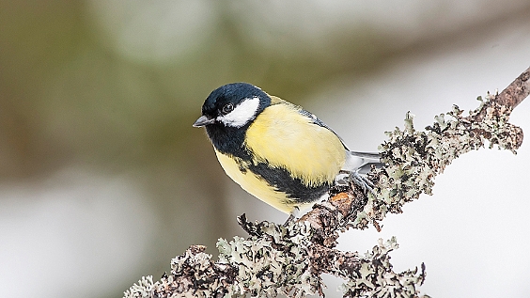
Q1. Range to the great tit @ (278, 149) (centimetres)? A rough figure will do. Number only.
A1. 40

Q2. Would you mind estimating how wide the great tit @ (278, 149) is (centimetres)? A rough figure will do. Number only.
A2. 5

